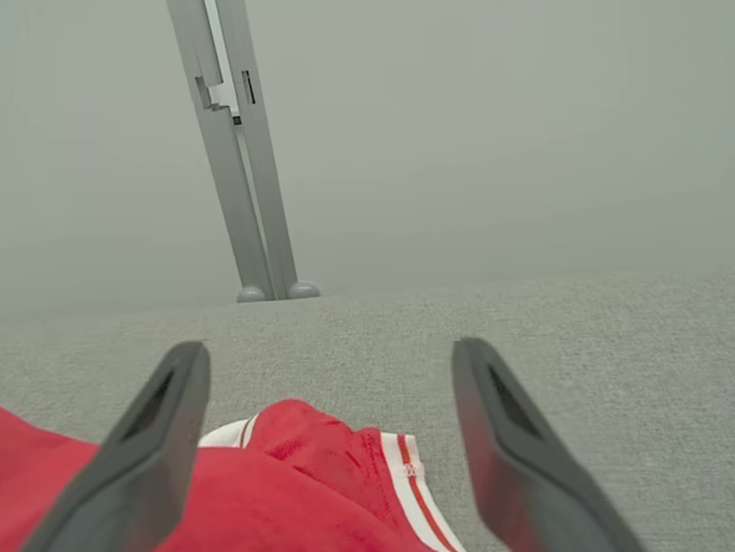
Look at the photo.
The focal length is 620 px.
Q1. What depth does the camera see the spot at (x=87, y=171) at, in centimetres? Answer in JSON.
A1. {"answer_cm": 73.3}

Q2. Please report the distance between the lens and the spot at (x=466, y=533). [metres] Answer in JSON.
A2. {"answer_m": 0.249}

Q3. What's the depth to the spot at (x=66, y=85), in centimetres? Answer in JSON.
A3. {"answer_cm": 68.9}

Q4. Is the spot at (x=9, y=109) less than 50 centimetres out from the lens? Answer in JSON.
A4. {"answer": false}

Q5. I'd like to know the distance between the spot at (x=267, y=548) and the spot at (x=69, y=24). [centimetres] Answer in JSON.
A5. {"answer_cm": 65.1}

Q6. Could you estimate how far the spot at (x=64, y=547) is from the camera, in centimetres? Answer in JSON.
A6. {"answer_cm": 6.4}

